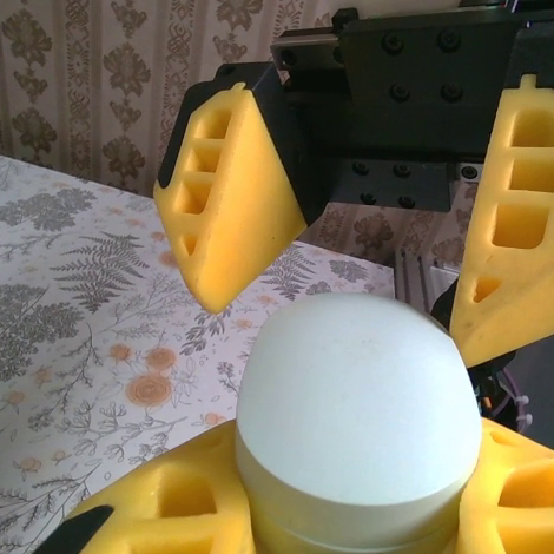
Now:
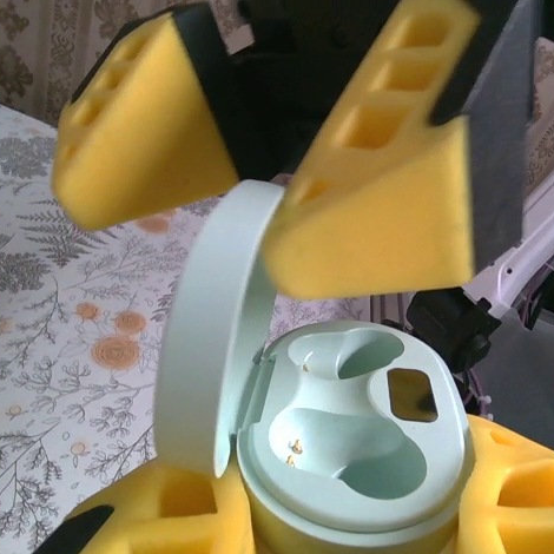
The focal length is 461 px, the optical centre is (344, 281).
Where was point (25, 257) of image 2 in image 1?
[60, 307]
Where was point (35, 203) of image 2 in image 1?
[66, 253]
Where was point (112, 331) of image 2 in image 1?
[144, 369]
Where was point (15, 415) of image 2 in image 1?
[60, 460]
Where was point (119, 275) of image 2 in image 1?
[148, 313]
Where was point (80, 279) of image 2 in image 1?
[112, 322]
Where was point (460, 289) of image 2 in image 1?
hidden
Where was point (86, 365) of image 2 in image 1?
[122, 405]
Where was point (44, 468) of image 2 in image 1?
hidden
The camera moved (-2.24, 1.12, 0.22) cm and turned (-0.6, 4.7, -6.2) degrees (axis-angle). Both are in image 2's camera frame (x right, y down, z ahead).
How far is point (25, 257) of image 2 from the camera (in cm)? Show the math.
In image 1: (60, 307)
Lens distortion: small
With the camera's turn undone = (60, 307) rotated by (0.6, -4.7, 6.2) degrees = (4, 269)
Parallax in x = 4 - 25 = -21 px
Pixels from centre = 4 - 344 = -340 px
Depth = (focal length · move right - pixels from centre · move ahead) / parallax = (461 · (-2.24) - (-340) · 0.22) / (-21) = (-1032.64 - (-74.8)) / (-21) = -957.84 / (-21) = 45.6 cm
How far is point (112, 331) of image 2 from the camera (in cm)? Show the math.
In image 1: (144, 369)
Lens distortion: small
With the camera's turn undone = (144, 369) rotated by (0.6, -4.7, 6.2) degrees = (89, 342)
Parallax in x = 89 - 112 = -23 px
Pixels from centre = 89 - 344 = -255 px
Depth = (focal length · move right - pixels from centre · move ahead) / parallax = (461 · (-2.24) - (-255) · 0.22) / (-23) = (-1032.64 - (-56.1)) / (-23) = -976.54 / (-23) = 42.5 cm
